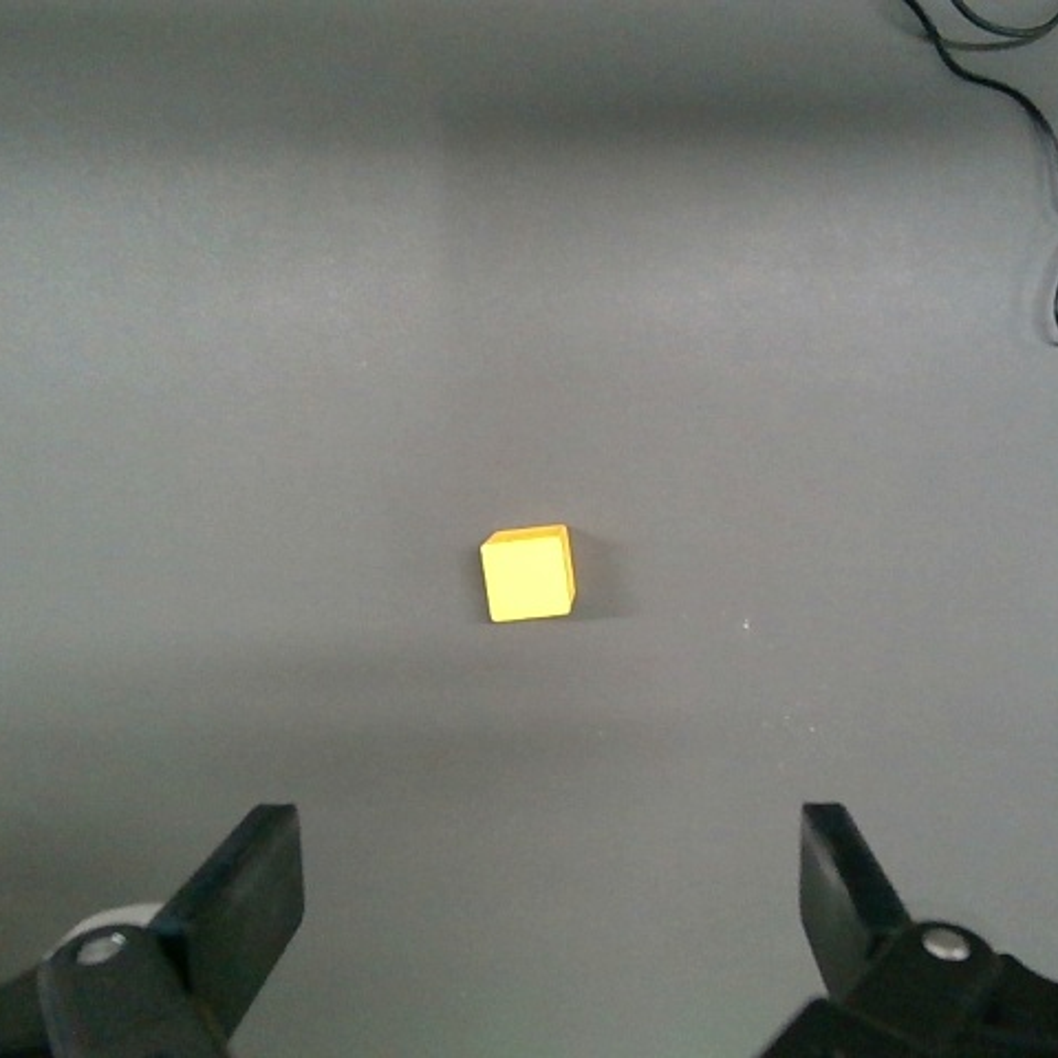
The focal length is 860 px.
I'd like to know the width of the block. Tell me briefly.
The breadth of the block is about 5.3 centimetres.
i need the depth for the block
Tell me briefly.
In camera coordinates, the block has a depth of 52.6 centimetres.
